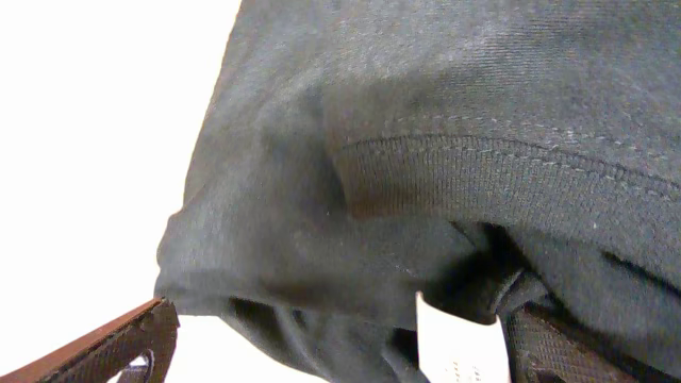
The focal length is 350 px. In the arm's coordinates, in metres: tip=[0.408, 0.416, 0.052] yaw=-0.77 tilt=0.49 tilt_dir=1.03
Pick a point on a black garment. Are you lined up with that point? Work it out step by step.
Black garment: pixel (502, 152)
Where the gripper would land: (353, 275)
Offset right in the picture ≈ 0.035 m
Offset up in the picture ≈ 0.040 m
Picture right, in the arm's axes = (cos(yaw), sin(yaw)) = (cos(-0.77), sin(-0.77)) = (0.718, -0.696)
Picture up, in the arm's axes = (-sin(yaw), cos(yaw)) = (0.696, 0.718)
Move = offset right * picture right + offset up * picture up = 0.035 * (0.718, -0.696) + 0.040 * (0.696, 0.718) = (0.053, 0.004) m
Goal = tip + move = (0.408, 0.416) + (0.053, 0.004) = (0.461, 0.420) m
Length of the move = sqrt(0.053^2 + 0.004^2) = 0.053 m
Lined up (within 0.02 m)? 0.053 >= 0.02, so no
